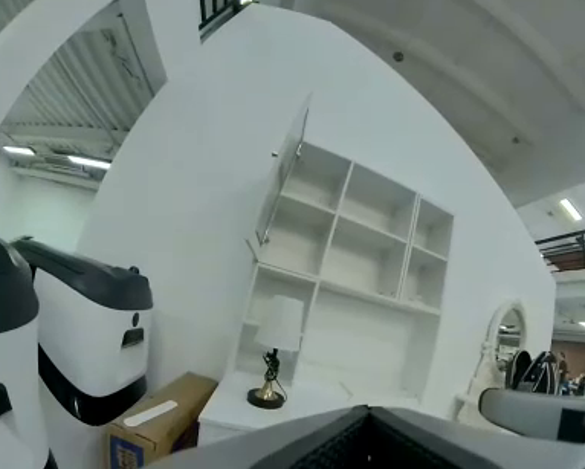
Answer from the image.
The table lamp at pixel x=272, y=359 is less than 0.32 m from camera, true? Nope.
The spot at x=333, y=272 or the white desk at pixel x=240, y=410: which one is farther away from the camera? spot at x=333, y=272
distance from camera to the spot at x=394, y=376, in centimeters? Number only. 112.7
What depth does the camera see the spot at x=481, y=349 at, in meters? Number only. 1.214
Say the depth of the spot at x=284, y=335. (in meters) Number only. 0.730
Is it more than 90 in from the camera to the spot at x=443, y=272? Nope.
